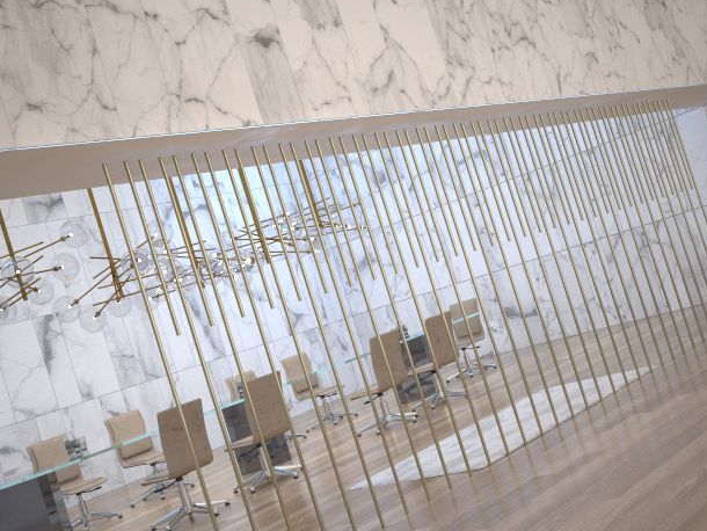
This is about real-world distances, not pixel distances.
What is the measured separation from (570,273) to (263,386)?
687cm

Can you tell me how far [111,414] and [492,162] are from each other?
7888mm

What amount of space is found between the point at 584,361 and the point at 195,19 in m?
7.16

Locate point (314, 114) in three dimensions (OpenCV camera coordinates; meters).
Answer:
(-0.24, -0.93, 6.33)

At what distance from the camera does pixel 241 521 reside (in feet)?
26.5

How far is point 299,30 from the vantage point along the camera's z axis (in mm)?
6436

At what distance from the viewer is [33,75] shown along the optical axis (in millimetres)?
4941

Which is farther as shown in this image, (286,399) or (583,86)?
(286,399)

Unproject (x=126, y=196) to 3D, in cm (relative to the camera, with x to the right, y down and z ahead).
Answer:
(-334, -101, 1515)

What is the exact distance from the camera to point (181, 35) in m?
5.70

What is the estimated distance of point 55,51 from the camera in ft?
16.6

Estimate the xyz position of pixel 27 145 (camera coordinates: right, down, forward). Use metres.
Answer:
(-1.53, -0.56, 4.82)

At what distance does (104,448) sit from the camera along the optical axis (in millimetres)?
8805

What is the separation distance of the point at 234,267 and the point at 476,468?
435 centimetres

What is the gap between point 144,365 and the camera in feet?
47.9

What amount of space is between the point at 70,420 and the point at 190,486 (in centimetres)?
293

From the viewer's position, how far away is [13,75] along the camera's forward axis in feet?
16.0

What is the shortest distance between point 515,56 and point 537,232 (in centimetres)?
729

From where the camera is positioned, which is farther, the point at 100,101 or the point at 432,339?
the point at 432,339

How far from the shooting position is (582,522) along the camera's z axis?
16.3 feet

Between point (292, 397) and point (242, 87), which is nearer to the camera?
point (242, 87)

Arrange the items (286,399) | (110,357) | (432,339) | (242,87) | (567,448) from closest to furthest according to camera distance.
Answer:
(242,87) → (567,448) → (432,339) → (110,357) → (286,399)

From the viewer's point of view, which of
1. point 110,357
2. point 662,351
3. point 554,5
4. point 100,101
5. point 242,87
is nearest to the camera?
point 100,101
